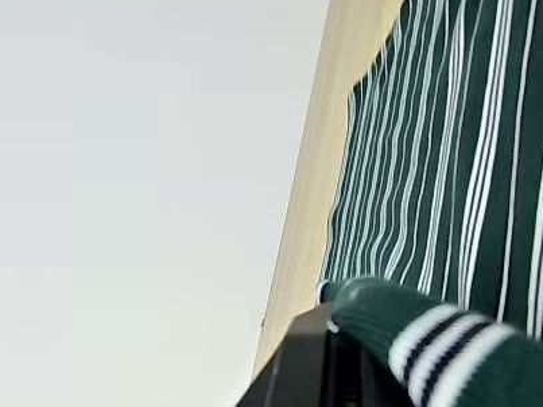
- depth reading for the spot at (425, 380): 2 inches.
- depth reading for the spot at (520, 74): 6 inches.
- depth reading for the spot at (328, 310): 3 inches.
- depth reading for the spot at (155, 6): 29 inches.
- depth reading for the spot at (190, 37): 29 inches.
